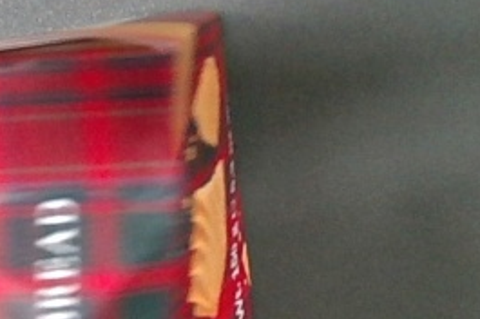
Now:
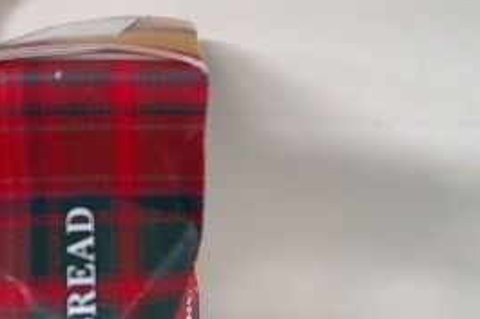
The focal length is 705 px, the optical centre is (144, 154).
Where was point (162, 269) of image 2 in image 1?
moved
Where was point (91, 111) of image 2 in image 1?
moved
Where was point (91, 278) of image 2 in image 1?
moved
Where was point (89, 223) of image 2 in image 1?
moved
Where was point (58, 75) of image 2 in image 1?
moved
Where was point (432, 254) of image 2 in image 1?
out of view
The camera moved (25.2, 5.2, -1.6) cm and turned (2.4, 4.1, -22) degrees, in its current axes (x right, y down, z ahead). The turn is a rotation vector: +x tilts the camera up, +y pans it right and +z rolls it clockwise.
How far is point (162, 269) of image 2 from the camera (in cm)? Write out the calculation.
Match in image 1: it moved, so can't triangulate
Depth ~ 11.2 cm
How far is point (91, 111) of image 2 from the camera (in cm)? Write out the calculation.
Match in image 1: it moved, so can't triangulate
Depth ~ 10.8 cm
